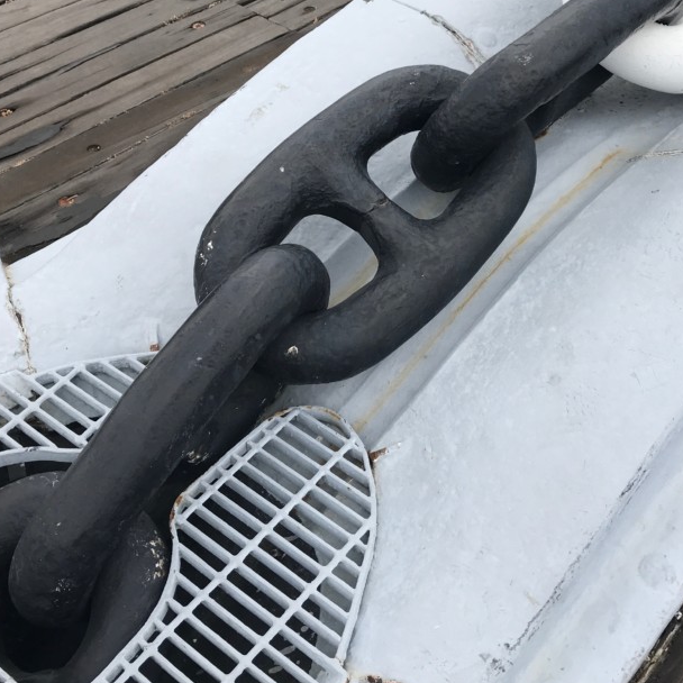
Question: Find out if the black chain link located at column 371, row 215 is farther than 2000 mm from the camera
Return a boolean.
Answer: false

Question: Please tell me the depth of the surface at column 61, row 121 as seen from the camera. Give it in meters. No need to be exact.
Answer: 2.37 m

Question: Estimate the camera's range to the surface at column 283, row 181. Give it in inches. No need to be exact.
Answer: 55 in

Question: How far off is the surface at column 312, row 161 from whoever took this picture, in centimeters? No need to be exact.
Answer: 141 cm

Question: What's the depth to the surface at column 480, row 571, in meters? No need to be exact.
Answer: 1.31 m

